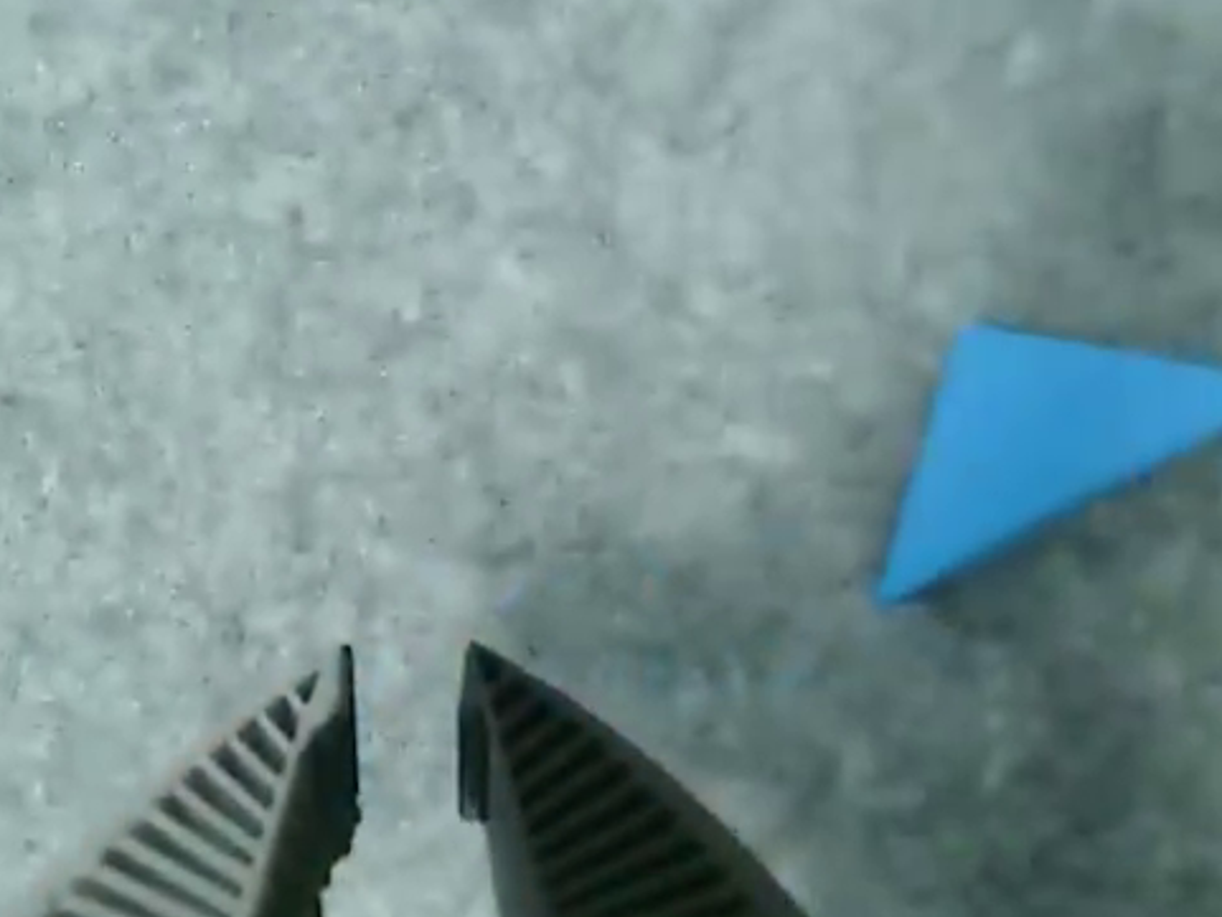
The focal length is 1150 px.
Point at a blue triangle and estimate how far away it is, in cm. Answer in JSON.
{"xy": [1042, 435], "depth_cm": 12.7}
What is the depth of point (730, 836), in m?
0.096
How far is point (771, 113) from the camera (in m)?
0.138
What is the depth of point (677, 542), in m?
0.136
